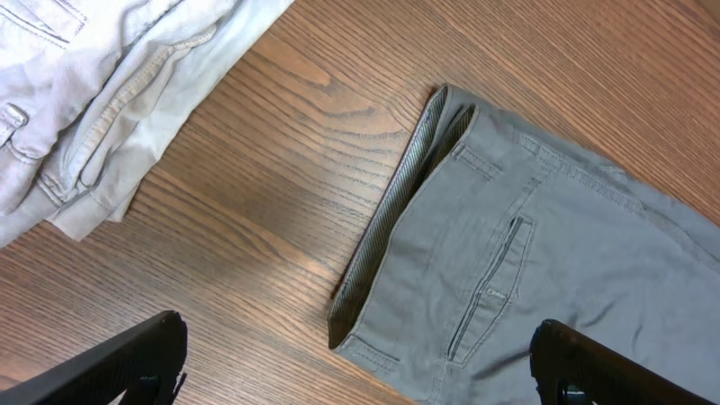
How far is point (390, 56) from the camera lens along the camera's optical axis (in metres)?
0.280

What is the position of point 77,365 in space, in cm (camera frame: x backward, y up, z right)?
(-6.4, -2.8, -5.0)

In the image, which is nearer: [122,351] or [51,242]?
[122,351]

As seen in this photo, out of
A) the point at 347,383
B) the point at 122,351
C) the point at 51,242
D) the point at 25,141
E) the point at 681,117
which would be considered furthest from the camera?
the point at 681,117

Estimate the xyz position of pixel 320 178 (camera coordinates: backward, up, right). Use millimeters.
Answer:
(-279, 19, -32)

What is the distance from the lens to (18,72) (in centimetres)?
19.7

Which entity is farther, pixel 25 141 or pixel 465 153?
pixel 465 153

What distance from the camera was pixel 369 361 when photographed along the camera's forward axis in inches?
11.88

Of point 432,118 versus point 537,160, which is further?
point 537,160

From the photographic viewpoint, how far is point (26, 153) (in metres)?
0.202

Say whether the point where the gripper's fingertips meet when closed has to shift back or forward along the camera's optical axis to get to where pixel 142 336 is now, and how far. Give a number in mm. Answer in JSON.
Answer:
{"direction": "back", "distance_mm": 18}

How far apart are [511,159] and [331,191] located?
0.154 meters

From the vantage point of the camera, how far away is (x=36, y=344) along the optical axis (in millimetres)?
249

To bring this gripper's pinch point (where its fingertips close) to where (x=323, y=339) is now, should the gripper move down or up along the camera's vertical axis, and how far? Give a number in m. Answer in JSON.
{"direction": "down", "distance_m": 0.076}

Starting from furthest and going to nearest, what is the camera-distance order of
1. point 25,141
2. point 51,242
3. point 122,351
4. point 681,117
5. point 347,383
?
point 681,117, point 347,383, point 51,242, point 25,141, point 122,351

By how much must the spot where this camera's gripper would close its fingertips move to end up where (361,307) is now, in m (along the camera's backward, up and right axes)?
(-0.201, -0.051, 0.001)

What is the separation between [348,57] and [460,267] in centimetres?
19.3

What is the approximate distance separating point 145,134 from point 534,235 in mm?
317

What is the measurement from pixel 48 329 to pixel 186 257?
4.00 inches

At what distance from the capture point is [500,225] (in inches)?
12.44

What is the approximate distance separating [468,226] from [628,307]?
198mm

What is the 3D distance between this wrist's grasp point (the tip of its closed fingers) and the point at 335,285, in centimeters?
20.0

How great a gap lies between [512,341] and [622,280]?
0.421ft

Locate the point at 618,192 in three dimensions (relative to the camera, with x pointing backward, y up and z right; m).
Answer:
(-0.337, 0.010, 0.239)

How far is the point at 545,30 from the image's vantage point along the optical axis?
30.5cm

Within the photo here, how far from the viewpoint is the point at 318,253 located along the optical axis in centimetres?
28.5

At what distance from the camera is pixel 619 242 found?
0.346 m
